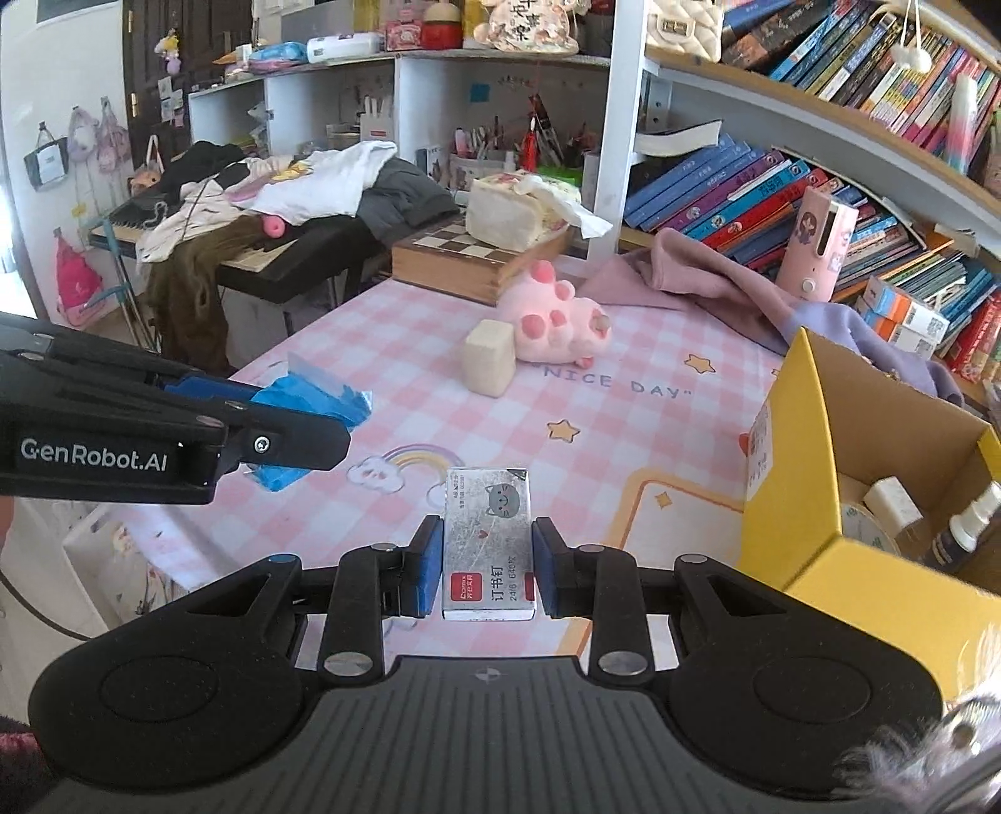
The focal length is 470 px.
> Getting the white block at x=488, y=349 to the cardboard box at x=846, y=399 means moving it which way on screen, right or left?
Right.
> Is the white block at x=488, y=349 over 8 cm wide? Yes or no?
No.
